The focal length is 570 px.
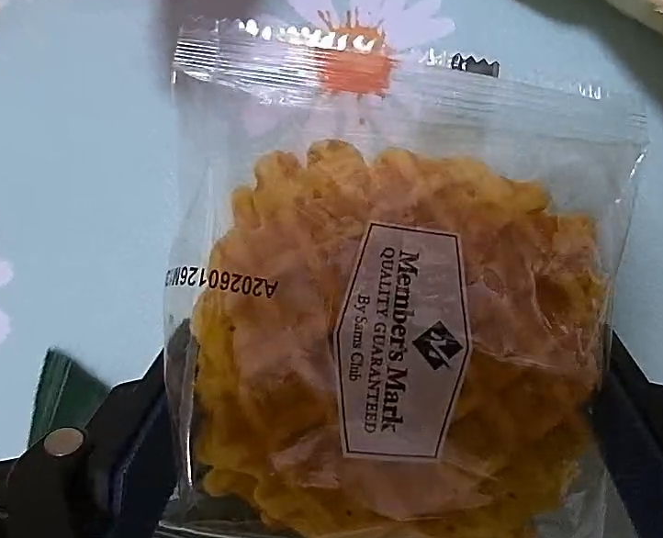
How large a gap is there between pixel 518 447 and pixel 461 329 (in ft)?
0.087

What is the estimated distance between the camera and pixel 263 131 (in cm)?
10.4

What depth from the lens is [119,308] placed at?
154mm

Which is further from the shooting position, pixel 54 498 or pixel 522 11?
pixel 522 11

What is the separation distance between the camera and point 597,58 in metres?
0.143

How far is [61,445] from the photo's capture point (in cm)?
7.8

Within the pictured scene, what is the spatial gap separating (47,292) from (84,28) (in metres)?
0.086

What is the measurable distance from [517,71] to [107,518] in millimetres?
145

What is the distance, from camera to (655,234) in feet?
0.457

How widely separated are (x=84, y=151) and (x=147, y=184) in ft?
0.084

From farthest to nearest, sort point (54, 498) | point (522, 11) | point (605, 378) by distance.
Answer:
point (522, 11)
point (605, 378)
point (54, 498)

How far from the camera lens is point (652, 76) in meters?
0.141

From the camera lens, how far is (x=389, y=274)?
0.104m

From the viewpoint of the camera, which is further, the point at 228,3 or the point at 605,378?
the point at 228,3

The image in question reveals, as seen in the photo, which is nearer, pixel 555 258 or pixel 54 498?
pixel 54 498

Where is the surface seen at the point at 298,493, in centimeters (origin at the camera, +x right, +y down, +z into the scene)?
(-0.7, 4.1, 9.8)

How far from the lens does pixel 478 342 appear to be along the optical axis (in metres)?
0.102

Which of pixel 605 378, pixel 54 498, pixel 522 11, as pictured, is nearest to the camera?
pixel 54 498

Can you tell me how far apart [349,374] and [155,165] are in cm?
9.0

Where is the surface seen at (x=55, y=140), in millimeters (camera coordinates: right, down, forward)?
(-88, -37, 160)

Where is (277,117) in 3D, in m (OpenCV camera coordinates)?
(-0.010, -0.028, 0.104)

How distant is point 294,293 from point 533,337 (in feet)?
0.149

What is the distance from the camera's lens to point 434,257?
104 mm
